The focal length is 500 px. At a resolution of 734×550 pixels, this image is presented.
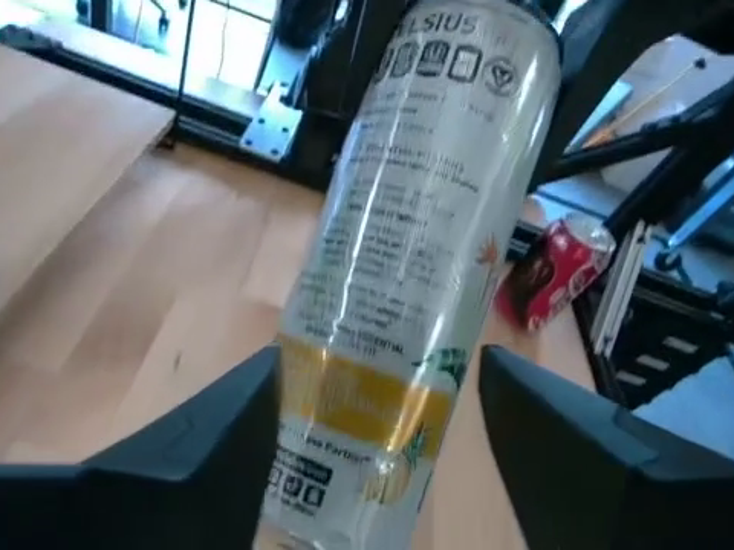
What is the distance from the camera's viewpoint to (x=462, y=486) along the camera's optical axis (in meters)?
0.384

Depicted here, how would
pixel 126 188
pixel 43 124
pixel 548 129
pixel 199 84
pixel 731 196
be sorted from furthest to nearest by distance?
pixel 731 196, pixel 199 84, pixel 126 188, pixel 43 124, pixel 548 129

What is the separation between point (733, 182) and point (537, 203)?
224.1cm

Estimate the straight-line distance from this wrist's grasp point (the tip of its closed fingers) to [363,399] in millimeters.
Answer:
17

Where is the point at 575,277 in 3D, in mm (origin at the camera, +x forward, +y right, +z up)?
(480, 195, -2)

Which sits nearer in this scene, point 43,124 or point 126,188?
point 43,124

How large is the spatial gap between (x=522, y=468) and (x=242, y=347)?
33.4 cm

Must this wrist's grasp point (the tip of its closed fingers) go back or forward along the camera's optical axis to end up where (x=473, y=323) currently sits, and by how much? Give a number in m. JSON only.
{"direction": "forward", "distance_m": 0.021}

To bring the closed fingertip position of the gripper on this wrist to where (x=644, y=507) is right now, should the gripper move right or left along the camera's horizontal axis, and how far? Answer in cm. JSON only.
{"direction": "right", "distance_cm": 3.0}

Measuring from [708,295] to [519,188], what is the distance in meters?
0.717

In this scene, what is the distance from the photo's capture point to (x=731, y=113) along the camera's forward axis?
0.479 metres

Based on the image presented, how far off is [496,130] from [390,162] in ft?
0.094

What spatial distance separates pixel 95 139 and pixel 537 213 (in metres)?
0.580

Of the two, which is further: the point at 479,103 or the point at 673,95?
the point at 673,95

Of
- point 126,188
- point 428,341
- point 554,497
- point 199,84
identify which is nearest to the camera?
point 554,497

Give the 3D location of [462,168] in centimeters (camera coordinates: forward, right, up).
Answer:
(12.9, 2.4, 2.7)

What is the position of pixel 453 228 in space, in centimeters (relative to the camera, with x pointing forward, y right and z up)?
(12.7, 2.1, 1.2)

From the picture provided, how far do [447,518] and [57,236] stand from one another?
1.152 feet

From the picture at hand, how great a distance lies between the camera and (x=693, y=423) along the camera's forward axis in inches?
75.62

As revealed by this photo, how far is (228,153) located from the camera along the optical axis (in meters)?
0.551

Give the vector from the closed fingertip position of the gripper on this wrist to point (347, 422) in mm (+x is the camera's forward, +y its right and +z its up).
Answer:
(12, -7, -16)

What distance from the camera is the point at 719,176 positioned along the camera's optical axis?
2.880 meters

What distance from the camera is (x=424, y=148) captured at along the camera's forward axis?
5.14 inches

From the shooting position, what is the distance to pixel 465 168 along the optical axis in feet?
0.425

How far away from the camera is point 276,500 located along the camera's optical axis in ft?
0.399

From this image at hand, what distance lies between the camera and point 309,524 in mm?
120

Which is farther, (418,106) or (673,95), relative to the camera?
(673,95)
